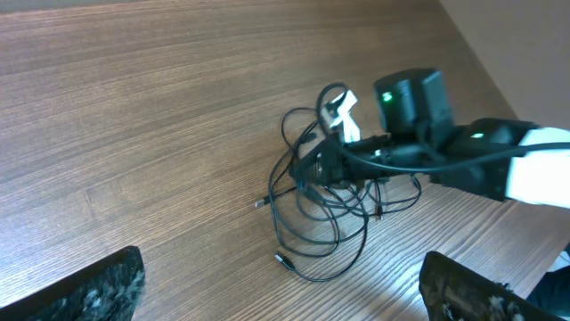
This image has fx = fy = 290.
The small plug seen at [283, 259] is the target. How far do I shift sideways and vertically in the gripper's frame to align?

Left: 0.3 centimetres, then down: 24.3 centimetres.

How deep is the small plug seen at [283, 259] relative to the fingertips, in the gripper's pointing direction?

Around 24.4 centimetres.

